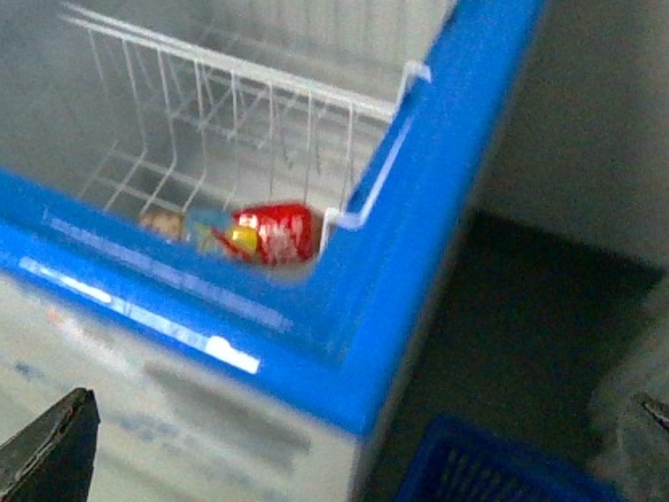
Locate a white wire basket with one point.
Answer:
(208, 95)

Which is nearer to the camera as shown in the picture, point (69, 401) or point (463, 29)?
point (69, 401)

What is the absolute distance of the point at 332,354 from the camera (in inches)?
11.57

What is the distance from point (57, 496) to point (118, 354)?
0.30 metres

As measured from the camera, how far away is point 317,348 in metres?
0.30

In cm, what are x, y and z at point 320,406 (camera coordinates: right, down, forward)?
(-0.6, 6.9, 28.4)

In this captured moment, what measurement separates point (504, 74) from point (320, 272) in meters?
0.15

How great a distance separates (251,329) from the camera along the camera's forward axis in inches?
11.83

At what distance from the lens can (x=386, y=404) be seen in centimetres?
30.6

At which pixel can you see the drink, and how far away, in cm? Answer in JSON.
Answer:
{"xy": [256, 234], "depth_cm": 59.0}

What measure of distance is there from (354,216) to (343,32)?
0.43 metres

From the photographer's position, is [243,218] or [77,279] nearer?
[77,279]

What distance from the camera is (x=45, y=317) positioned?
1.225ft

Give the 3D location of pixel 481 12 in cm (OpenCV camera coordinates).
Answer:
(8.6, -14.0, 38.5)

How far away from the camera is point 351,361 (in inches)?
11.44

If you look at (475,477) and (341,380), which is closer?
(341,380)

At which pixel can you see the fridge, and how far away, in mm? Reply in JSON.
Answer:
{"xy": [110, 282], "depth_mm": 309}

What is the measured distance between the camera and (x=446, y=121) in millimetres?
339

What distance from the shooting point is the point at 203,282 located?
0.32 metres

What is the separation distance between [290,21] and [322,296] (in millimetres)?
507
